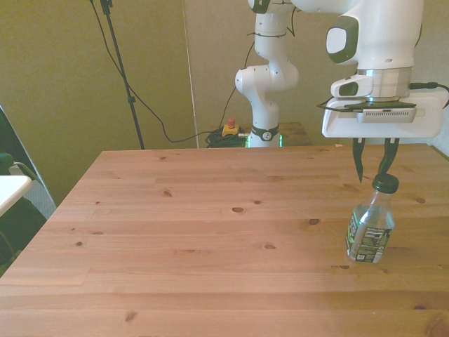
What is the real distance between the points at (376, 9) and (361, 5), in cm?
4.7
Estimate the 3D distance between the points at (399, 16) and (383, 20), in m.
0.021
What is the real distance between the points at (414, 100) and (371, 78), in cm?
8.8
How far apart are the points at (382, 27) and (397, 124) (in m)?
0.169
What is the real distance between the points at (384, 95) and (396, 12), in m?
0.123
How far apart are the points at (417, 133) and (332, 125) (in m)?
0.145
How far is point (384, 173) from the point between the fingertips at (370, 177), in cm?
3.0
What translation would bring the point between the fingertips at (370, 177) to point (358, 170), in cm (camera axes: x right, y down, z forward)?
-2.9, -1.5, -0.9
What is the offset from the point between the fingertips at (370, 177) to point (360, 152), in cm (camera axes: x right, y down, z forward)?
-3.2, -5.2, -2.4
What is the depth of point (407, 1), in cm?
41.6
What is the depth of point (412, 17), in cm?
42.2
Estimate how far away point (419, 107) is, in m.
0.483
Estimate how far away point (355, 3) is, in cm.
62.4
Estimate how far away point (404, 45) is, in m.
0.438
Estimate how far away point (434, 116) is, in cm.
47.8
